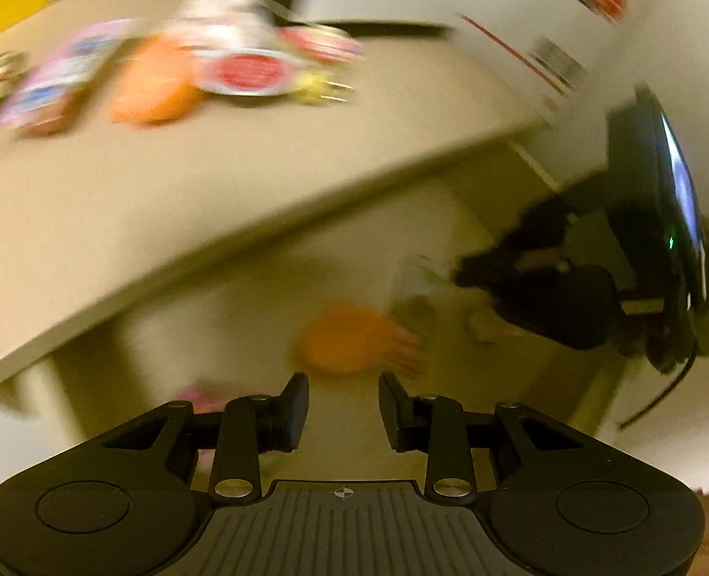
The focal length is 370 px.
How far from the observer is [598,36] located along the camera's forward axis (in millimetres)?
219

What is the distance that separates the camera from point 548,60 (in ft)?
0.892

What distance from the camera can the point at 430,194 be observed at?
0.374 metres

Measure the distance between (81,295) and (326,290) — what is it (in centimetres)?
19.2

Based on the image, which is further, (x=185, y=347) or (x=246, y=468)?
(x=185, y=347)

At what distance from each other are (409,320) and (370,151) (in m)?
0.148

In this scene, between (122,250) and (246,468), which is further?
(122,250)

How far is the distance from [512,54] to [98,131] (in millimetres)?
366

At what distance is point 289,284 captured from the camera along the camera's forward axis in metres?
0.278

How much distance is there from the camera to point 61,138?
138mm

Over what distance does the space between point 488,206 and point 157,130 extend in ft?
1.042

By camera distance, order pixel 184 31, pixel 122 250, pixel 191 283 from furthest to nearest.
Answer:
pixel 191 283 > pixel 184 31 > pixel 122 250

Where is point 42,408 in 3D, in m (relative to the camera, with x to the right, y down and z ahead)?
(-0.131, 0.051, 0.109)

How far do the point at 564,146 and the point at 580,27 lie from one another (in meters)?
0.128

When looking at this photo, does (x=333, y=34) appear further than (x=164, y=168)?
Yes

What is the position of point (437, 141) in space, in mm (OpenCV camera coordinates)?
(52, -91, 215)

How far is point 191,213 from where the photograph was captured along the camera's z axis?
141mm

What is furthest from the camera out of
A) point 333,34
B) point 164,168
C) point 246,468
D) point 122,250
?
point 333,34

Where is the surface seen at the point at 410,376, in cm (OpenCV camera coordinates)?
(4.2, 6.6, 27.0)

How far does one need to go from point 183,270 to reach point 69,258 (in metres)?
0.051

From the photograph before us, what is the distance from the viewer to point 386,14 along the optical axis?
253 millimetres

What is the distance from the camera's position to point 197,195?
0.146 m

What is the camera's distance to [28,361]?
3.87 inches
